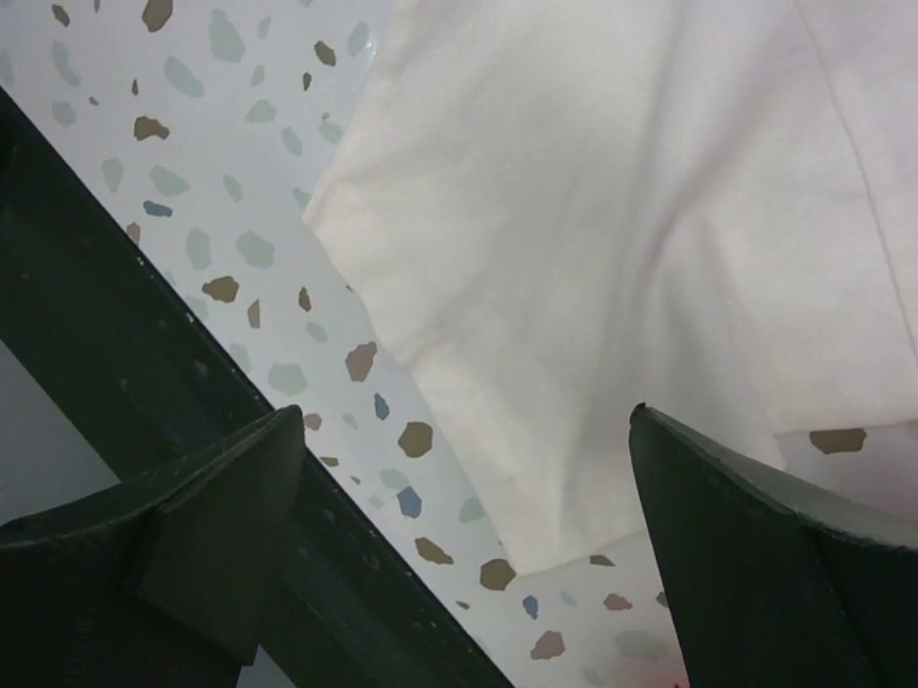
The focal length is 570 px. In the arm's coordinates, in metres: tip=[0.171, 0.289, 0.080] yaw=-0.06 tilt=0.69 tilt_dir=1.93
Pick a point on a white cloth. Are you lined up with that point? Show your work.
White cloth: at (591, 208)
Going straight down, the gripper lands at: (527, 356)
Offset right in the image ~ 0.022 m
Offset up in the image ~ 0.054 m
Image right, in the arm's axes = (cos(yaw), sin(yaw)) = (cos(-0.06), sin(-0.06)) = (0.998, -0.060)
Image up, in the arm's axes = (-sin(yaw), cos(yaw)) = (0.060, 0.998)
Move = offset right * image right + offset up * image up = 0.022 * (0.998, -0.060) + 0.054 * (0.060, 0.998) = (0.025, 0.053) m
New position = tip + move = (0.171, 0.289) + (0.025, 0.053) = (0.196, 0.342) m
Length of the move = sqrt(0.025**2 + 0.053**2) = 0.059 m
Lined up (within 0.02 m)? 0.059 >= 0.02, so no
